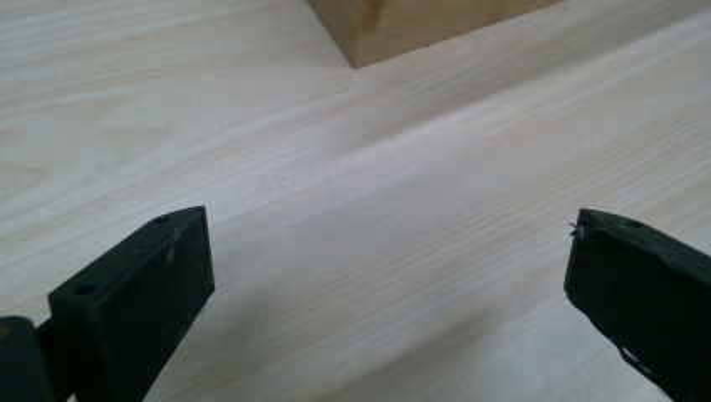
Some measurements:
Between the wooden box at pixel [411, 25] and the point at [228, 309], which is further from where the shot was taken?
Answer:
The wooden box at pixel [411, 25] is the more distant one.
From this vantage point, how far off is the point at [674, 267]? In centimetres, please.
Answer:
That's 6.4 cm.
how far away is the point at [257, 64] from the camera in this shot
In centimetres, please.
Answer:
Looks like 15.0 cm.
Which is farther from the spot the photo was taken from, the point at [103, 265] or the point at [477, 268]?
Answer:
Looks like the point at [477, 268].
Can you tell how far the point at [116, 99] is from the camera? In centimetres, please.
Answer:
I'd estimate 13.8 cm.
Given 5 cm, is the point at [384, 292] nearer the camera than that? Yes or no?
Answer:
no
